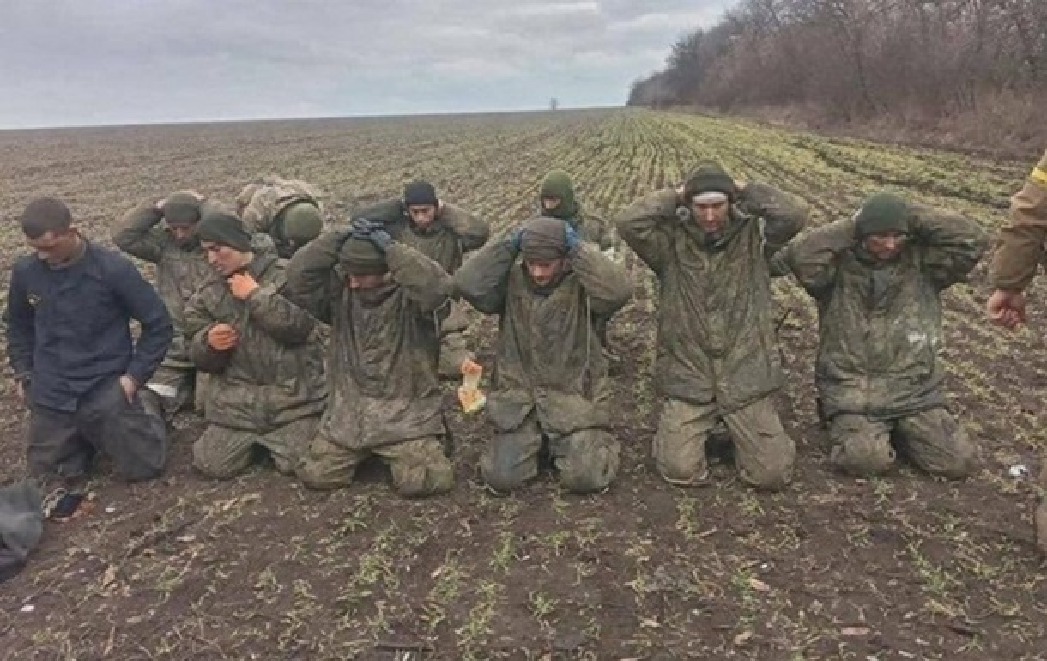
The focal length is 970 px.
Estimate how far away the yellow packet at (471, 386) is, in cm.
614.8
